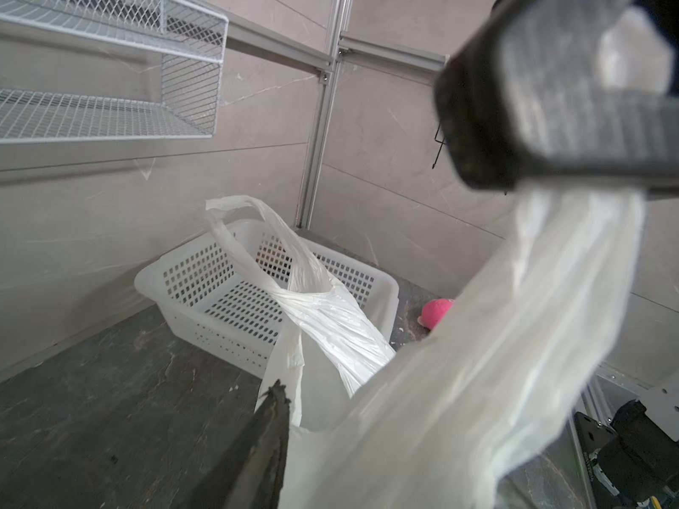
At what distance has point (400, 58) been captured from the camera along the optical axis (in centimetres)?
63.3

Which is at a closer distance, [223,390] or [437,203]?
[223,390]

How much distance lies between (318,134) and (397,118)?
0.735 ft

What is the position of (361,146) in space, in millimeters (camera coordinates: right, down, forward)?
(63, -280, 768)

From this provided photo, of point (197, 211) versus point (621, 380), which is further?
point (621, 380)

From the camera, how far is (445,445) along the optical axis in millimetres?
71

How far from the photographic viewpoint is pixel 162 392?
0.395 metres

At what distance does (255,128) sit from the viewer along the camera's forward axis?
1.998ft

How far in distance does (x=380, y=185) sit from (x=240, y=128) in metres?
0.376

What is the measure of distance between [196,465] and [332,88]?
767mm

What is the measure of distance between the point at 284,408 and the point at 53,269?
0.471m

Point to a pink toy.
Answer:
[436, 310]

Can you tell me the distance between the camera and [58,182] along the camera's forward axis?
1.196ft

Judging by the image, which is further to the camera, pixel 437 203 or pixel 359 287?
pixel 437 203

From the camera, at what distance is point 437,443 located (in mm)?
72

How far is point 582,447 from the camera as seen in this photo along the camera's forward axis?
0.453 m

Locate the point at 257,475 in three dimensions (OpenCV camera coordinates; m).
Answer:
(-0.019, 0.048, 0.069)

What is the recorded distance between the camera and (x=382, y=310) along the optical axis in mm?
491
